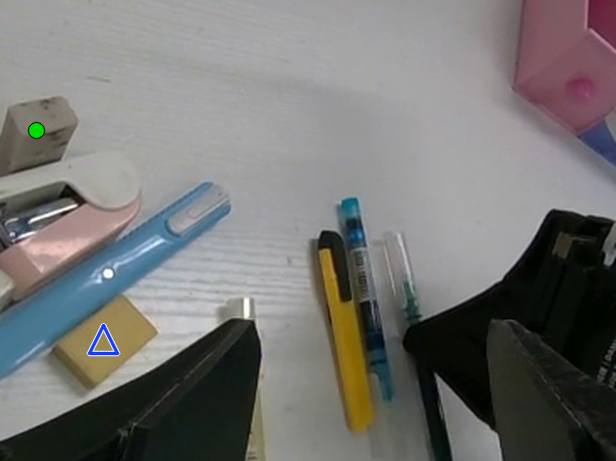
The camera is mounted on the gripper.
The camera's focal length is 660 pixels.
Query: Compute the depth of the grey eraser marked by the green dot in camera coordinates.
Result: approximately 9.0 inches
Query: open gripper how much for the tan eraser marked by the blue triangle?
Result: approximately 0.9 inches
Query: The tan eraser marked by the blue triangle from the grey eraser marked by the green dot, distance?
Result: approximately 3.3 inches
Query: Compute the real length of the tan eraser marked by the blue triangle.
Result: approximately 1.4 inches
